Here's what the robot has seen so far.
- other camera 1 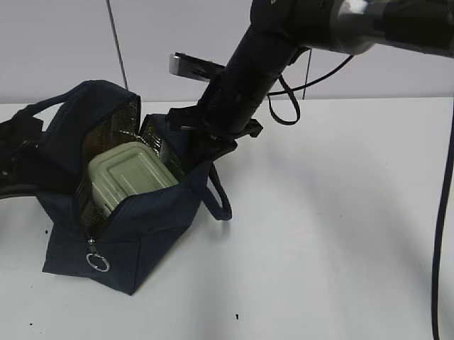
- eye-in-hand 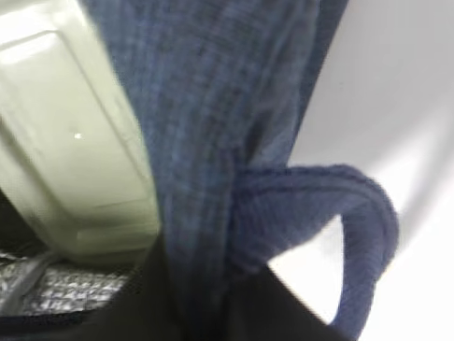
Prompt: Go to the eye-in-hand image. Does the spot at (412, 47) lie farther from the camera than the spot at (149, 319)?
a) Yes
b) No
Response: a)

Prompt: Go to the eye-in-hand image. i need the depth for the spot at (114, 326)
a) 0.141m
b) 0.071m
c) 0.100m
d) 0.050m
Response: b)

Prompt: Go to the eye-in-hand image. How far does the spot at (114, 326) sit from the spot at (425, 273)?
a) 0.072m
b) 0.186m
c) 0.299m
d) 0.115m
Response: b)

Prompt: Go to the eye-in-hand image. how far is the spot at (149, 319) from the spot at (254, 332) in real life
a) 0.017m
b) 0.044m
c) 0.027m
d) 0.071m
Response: a)

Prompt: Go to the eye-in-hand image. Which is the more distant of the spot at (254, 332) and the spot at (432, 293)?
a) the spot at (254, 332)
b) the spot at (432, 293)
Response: b)

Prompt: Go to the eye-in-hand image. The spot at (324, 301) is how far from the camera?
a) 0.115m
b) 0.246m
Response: b)

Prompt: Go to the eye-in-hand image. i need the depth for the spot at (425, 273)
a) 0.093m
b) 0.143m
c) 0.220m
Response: c)

